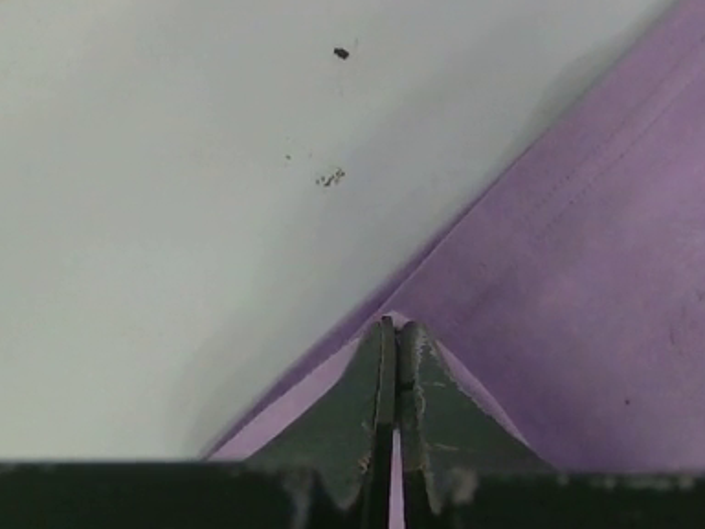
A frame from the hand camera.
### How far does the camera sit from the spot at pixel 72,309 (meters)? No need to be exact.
0.21 meters

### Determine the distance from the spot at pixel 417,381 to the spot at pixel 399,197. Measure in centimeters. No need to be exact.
10 centimeters

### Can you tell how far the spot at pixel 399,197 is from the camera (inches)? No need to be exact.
8 inches

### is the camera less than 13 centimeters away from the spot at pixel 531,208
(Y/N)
N

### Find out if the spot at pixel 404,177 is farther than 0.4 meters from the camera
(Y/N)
N

